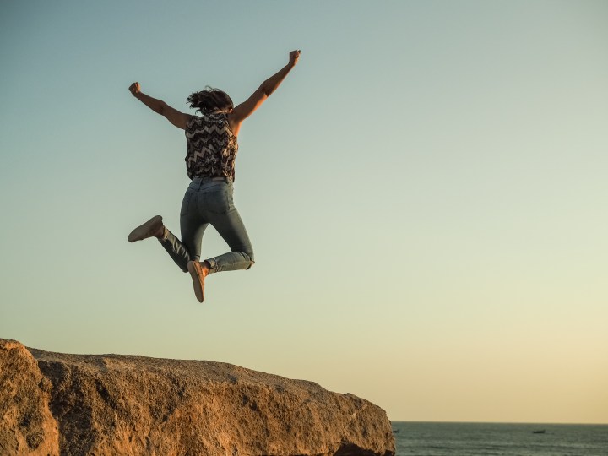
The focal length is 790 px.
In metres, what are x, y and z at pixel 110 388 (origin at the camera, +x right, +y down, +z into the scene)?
(-1.51, 1.26, 6.20)

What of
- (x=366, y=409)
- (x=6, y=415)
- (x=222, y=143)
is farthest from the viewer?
(x=366, y=409)

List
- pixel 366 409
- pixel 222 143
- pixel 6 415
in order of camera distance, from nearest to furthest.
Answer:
pixel 6 415
pixel 222 143
pixel 366 409

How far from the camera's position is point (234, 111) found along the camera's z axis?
24.2 feet

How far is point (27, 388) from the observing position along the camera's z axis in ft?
18.9

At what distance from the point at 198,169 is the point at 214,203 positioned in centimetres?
39

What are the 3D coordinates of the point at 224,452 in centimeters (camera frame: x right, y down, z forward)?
(-69, 194, 688)

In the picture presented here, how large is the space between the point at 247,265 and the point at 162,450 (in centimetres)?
184

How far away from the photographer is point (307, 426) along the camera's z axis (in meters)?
7.79

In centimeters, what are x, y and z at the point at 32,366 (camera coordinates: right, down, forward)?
(-199, 101, 582)

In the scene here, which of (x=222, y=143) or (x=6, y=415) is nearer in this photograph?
(x=6, y=415)

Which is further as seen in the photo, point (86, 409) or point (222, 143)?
point (222, 143)

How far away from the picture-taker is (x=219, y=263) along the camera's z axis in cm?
706

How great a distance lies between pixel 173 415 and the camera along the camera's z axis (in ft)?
21.5

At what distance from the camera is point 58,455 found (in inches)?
227

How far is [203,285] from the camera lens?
6.81 meters

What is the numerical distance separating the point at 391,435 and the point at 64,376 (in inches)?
184

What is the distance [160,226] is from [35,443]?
2.18 metres

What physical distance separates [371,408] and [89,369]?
3856 mm

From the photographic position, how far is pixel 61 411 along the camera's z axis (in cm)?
597

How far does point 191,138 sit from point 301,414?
2.87 meters

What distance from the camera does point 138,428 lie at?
6.30 m

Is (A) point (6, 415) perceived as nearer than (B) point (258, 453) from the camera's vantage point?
Yes
